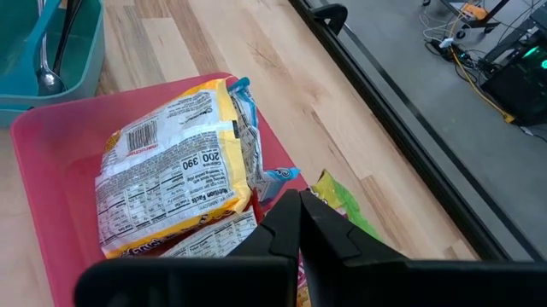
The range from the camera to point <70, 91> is 231 mm.
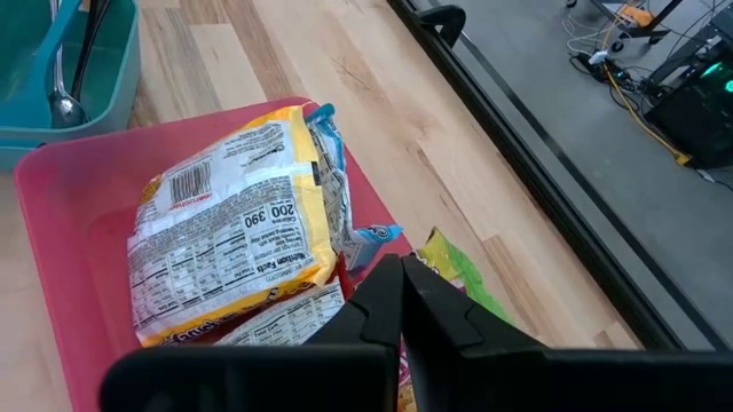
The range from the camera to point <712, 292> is 1737 mm.
